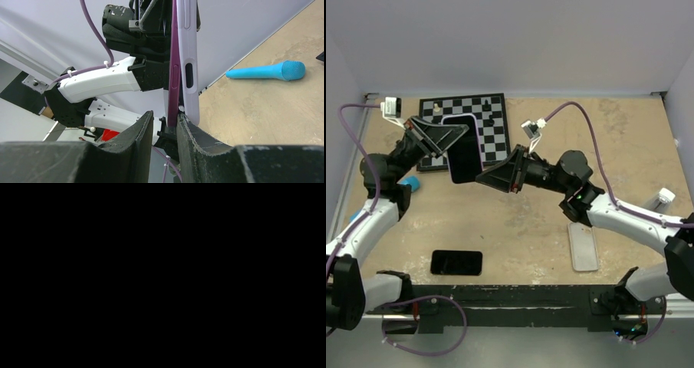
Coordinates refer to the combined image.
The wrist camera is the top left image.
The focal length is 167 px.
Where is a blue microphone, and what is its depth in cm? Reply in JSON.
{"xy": [267, 71], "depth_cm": 43.4}
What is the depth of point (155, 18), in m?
0.16
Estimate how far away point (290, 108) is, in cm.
37.1
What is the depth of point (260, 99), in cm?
44.7
